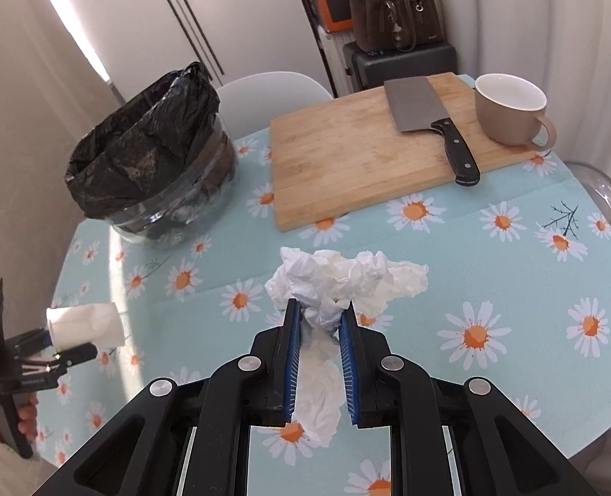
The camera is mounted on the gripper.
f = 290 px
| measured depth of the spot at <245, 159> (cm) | 46.8 |
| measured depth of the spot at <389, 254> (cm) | 29.0 |
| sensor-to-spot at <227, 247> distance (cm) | 37.1 |
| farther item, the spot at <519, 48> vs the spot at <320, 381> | spot at <519, 48> |
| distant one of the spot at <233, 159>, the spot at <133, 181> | spot at <233, 159> |
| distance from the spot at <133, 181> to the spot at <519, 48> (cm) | 90.0 |
